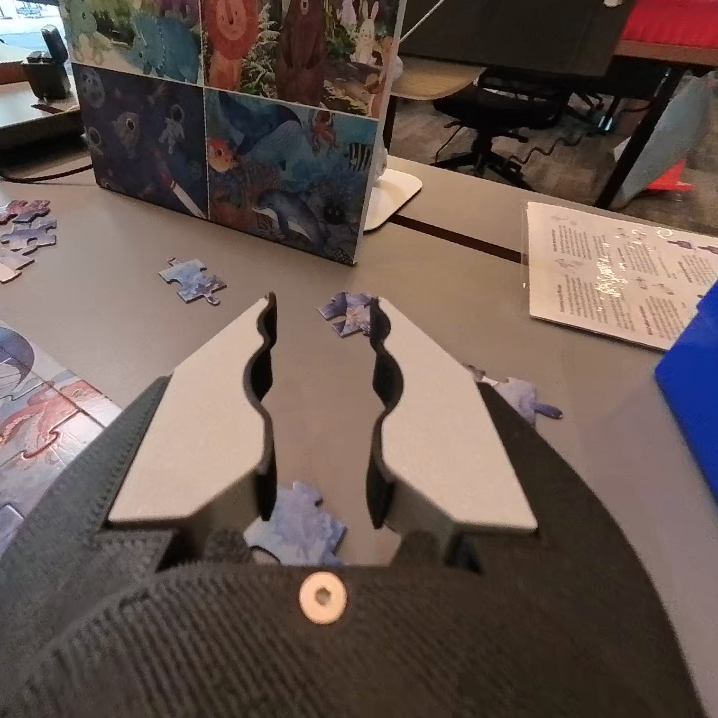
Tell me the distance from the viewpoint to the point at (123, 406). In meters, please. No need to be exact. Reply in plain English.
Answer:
The distance between the lens and the point at (123, 406) is 0.20m.
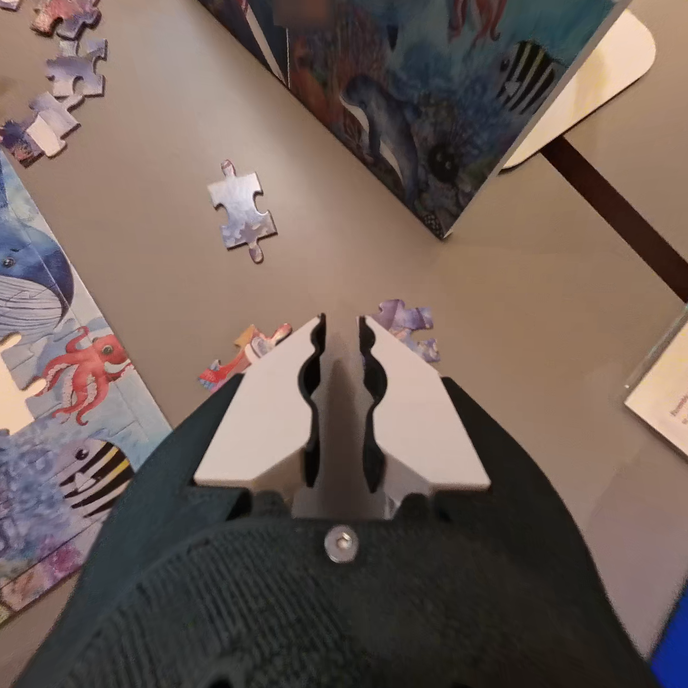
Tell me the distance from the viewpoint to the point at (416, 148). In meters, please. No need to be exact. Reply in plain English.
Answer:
The distance between the lens and the point at (416, 148) is 0.16m.
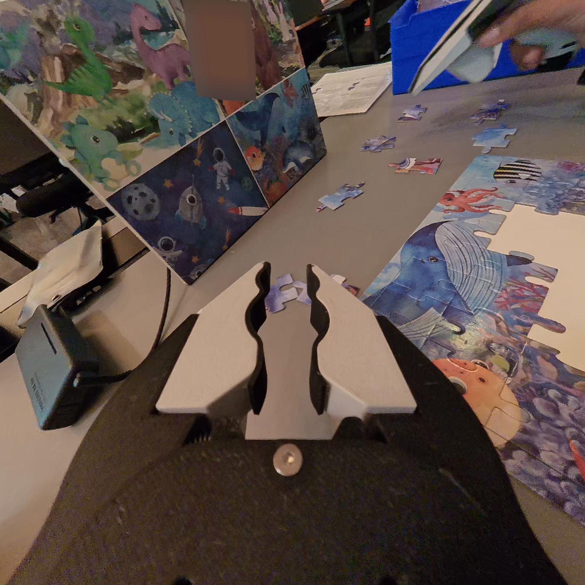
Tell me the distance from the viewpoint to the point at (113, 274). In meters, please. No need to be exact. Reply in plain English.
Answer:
The distance between the lens and the point at (113, 274) is 0.34m.
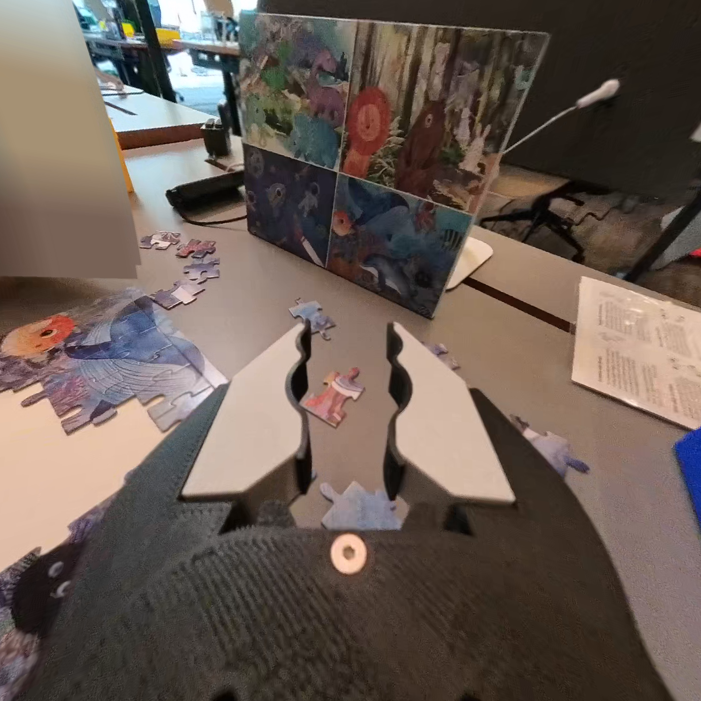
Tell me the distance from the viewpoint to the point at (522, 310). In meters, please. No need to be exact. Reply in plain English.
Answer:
The distance between the lens and the point at (522, 310) is 0.35m.
